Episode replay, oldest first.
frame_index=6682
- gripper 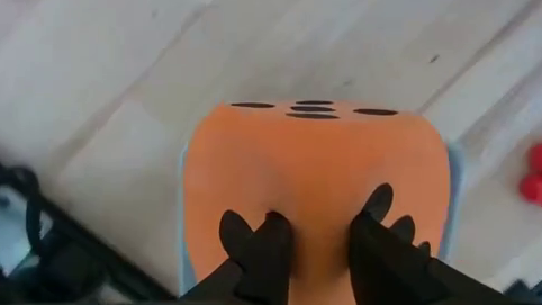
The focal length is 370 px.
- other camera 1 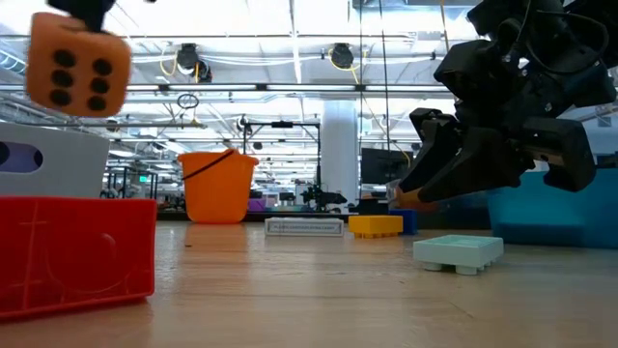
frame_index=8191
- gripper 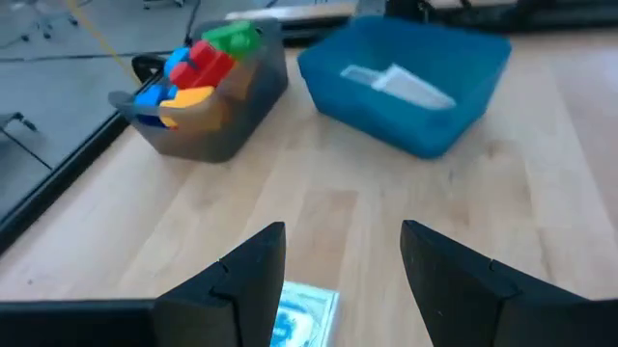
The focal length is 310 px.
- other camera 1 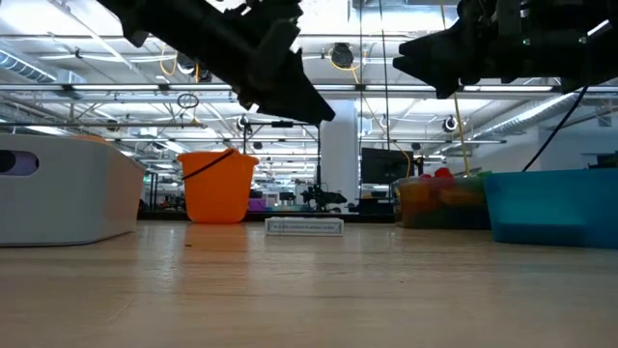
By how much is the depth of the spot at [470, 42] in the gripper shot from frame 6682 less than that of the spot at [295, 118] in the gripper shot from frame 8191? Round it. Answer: 8 centimeters
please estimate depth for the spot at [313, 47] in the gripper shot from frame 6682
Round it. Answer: About 30 centimeters
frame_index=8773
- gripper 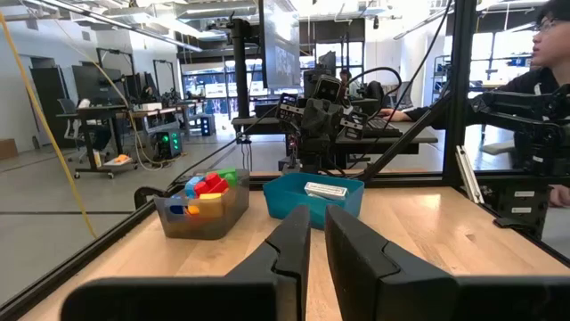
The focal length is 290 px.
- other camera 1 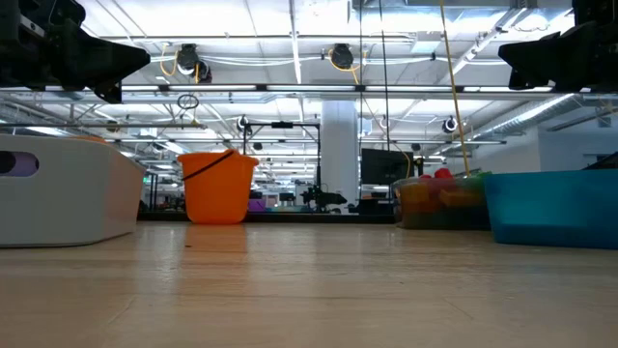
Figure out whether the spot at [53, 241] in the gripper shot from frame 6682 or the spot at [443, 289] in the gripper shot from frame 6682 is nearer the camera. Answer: The spot at [443, 289] in the gripper shot from frame 6682
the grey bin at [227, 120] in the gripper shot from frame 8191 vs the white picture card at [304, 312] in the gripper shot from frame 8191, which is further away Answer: The grey bin
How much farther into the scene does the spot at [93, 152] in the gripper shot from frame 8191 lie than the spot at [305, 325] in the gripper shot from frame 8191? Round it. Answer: About 21 centimeters
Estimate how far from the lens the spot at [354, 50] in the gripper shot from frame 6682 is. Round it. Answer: About 30 centimeters
